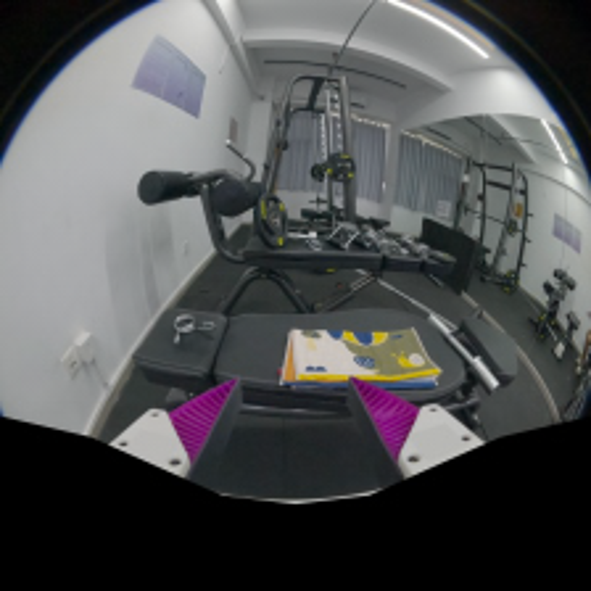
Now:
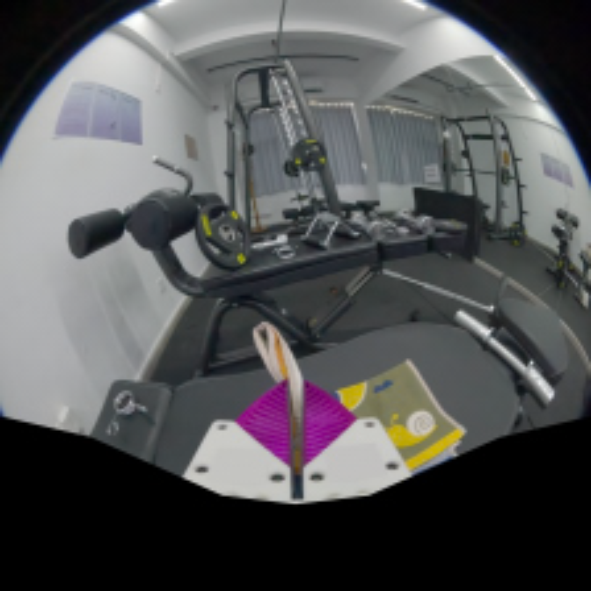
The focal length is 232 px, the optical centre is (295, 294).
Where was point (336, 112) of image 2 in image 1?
[371, 130]
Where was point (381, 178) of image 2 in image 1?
[396, 200]
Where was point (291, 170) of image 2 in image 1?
[317, 174]
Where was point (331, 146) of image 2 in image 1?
[358, 160]
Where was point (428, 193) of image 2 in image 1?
[435, 226]
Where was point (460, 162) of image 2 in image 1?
[474, 204]
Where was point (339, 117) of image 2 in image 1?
[372, 135]
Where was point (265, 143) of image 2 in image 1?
[298, 142]
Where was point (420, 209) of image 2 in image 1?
[424, 238]
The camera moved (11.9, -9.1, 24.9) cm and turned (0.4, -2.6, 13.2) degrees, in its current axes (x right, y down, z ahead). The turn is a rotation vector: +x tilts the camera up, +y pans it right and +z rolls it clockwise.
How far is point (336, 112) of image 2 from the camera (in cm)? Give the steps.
Same point in image 1: (371, 130)
Lens distortion: too large to triangulate
Depth by eye ≈ 357.5 cm
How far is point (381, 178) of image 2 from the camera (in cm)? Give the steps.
Same point in image 1: (396, 200)
Lens distortion: too large to triangulate
Depth by eye ≈ 426.5 cm
